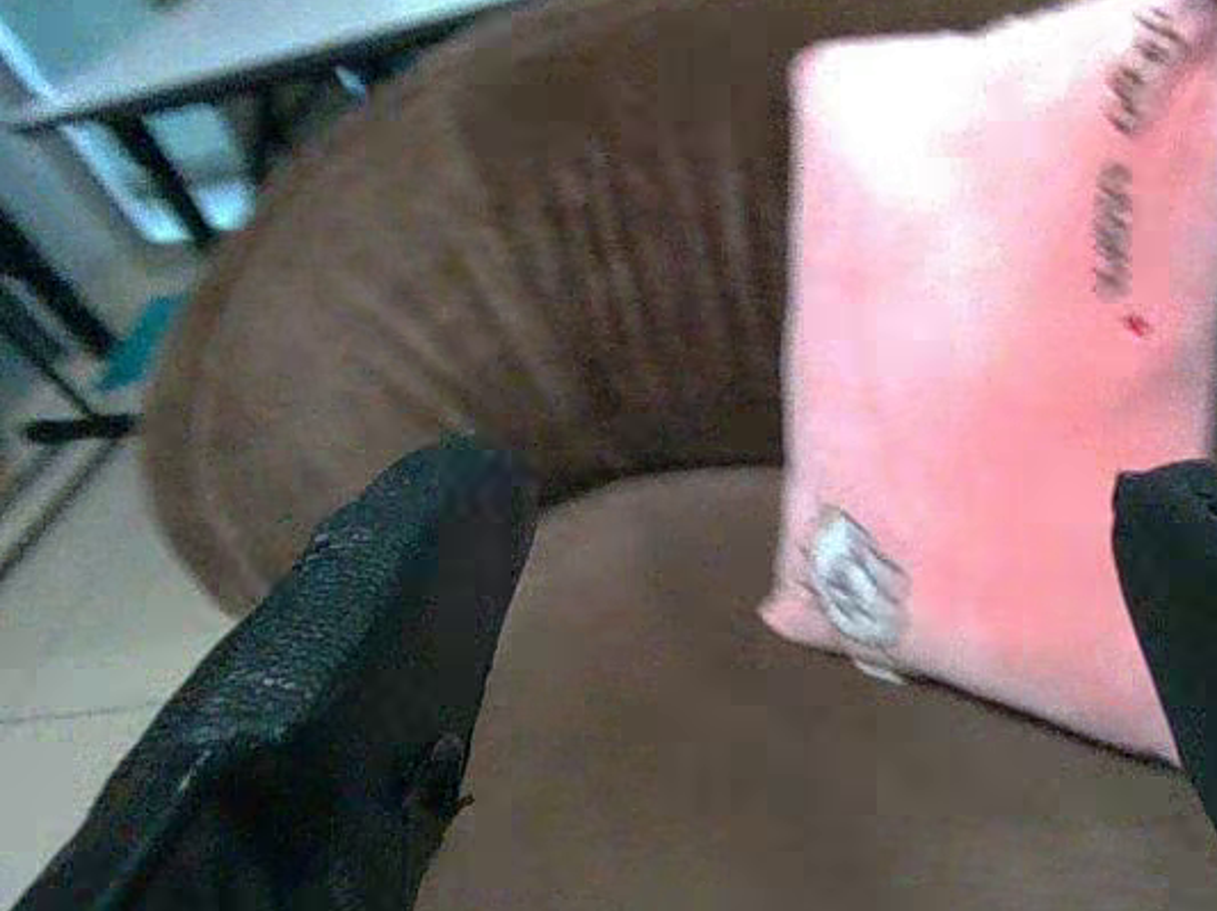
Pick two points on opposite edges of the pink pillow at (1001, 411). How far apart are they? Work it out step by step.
Actual size ≈ 37.3 cm
Edge pixels: (985, 698), (1023, 18)
Apparent size = √((1023 − 985)² + (698 − 18)²) = 681 px
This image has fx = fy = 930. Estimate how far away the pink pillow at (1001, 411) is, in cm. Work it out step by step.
Distance = focal length × actual size ÷ apparent size = 930 × 37.3 ÷ 681 = 50.9 cm
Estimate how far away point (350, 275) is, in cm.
67.2
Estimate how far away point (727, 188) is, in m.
0.659
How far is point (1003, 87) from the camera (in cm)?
47.5
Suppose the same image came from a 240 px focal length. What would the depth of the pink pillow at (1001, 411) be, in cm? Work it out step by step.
Distance = focal length × actual size ÷ apparent size = 240 × 37.3 ÷ 681 = 13.1 cm
